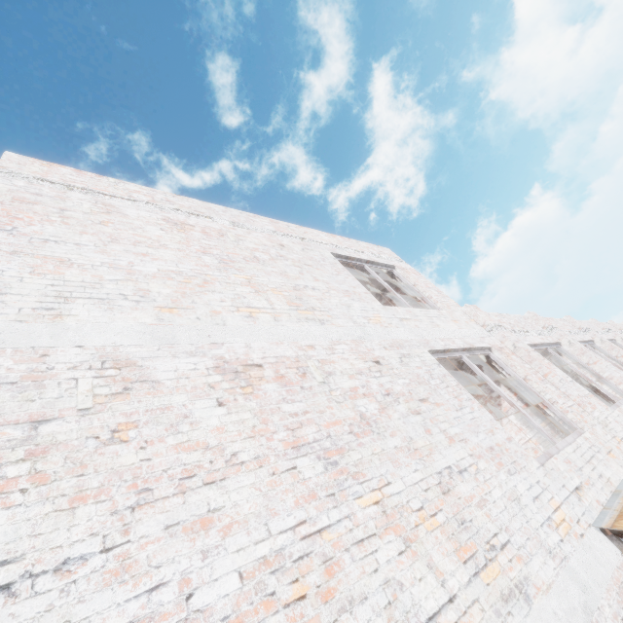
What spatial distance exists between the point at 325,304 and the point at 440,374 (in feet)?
7.19

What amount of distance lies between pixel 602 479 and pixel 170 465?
5.83 meters

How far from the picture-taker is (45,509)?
70.2 inches

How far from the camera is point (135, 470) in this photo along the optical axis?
83.9 inches

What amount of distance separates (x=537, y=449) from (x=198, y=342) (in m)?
7.41

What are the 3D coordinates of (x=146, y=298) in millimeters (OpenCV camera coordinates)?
(-1899, -151, 3586)

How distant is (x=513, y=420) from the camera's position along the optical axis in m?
7.07

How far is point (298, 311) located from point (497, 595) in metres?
3.65

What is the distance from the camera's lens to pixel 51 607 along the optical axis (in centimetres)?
151

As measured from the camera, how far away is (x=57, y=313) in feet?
9.53

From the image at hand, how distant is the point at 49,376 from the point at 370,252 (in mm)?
8249

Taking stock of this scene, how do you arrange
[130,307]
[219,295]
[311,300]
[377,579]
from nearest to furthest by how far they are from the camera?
[377,579] < [130,307] < [219,295] < [311,300]

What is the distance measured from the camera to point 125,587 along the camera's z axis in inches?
65.6

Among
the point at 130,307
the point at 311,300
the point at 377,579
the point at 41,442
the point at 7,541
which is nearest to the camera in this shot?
the point at 7,541

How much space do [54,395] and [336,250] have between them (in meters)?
6.70

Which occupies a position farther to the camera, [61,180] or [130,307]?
[61,180]

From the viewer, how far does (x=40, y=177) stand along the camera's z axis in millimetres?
4809

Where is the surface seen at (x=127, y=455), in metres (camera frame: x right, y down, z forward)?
(-1.29, 1.01, 2.19)

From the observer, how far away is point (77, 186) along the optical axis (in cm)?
507

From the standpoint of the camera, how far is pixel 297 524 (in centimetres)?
229

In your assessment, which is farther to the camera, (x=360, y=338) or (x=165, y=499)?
(x=360, y=338)

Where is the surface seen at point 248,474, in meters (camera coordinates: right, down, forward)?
(-0.49, 1.27, 2.43)

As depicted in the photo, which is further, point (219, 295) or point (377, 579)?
point (219, 295)
